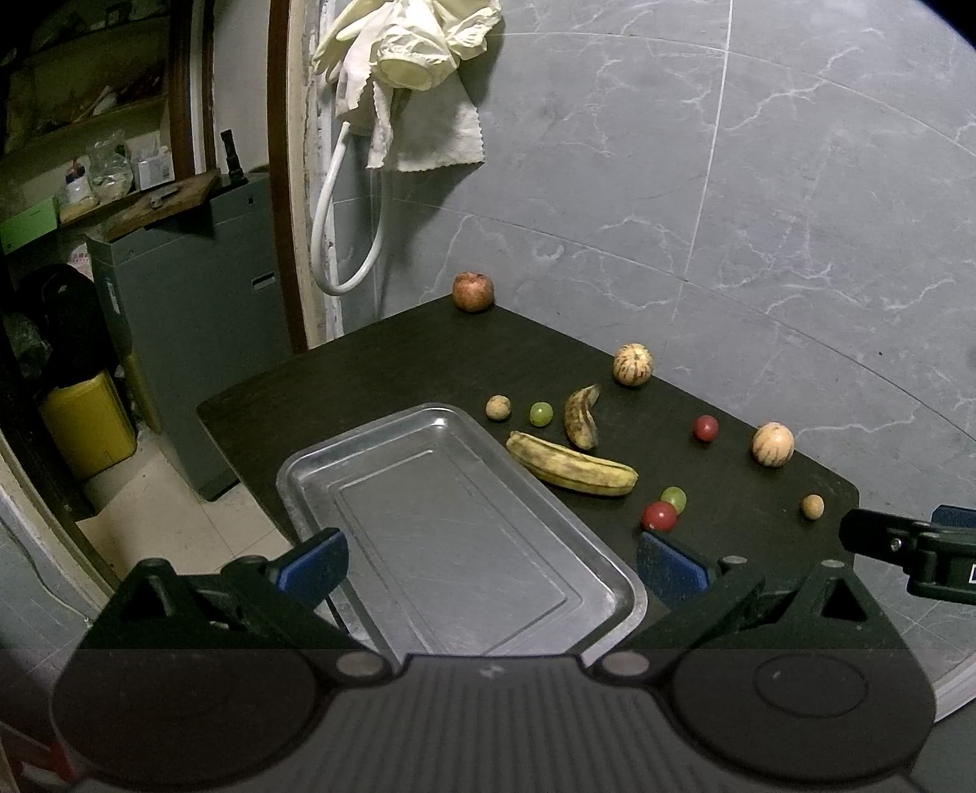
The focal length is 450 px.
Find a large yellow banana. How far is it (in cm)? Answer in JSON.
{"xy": [560, 466], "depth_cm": 41.2}
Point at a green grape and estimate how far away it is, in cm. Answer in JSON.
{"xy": [540, 414], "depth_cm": 48.8}
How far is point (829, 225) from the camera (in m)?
0.362
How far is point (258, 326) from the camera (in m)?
1.159
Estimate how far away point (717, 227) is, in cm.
45.5
